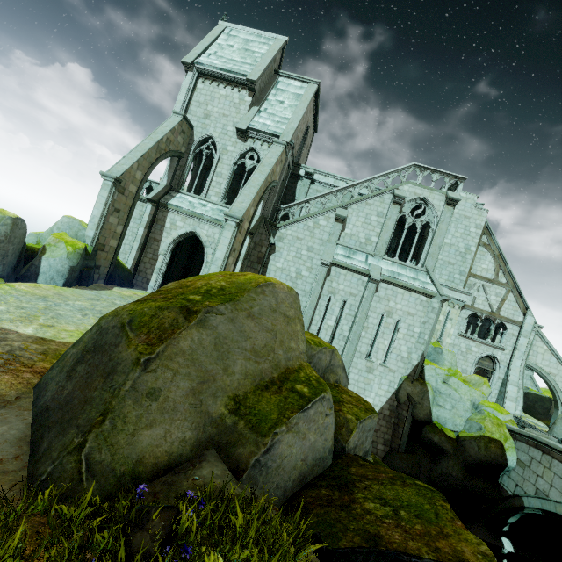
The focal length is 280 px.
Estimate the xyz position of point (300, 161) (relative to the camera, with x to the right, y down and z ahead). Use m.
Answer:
(1.81, -10.97, 25.72)

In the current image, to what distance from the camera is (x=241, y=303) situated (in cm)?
607

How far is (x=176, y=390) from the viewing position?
4.50m

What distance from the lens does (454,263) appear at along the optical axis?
20.6 m

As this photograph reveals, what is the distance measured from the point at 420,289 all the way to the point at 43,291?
61.7 feet

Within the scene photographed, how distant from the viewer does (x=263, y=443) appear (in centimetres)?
443

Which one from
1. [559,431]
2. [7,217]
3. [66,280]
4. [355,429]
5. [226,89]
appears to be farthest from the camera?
[226,89]

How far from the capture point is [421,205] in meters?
18.6

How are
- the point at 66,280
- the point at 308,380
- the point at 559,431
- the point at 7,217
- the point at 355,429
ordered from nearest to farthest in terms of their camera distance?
1. the point at 308,380
2. the point at 355,429
3. the point at 7,217
4. the point at 66,280
5. the point at 559,431

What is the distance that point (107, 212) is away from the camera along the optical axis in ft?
48.3

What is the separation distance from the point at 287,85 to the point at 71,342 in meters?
22.1

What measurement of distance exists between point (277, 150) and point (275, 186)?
90.1 inches

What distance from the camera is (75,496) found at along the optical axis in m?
3.26

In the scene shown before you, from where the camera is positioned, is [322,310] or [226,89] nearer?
[322,310]

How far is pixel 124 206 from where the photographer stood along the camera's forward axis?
15828 mm

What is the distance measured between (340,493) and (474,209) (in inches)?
884

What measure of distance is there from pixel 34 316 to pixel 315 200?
626 inches

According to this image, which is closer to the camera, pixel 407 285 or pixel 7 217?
pixel 7 217

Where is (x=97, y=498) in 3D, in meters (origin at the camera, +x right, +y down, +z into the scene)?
(-2.04, 2.42, 3.13)

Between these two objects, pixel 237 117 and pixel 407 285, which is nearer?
pixel 407 285

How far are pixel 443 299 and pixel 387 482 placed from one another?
14067 mm

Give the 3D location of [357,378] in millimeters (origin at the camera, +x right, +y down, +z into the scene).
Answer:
(4747, 5994, 17359)

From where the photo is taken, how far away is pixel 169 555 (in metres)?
2.53
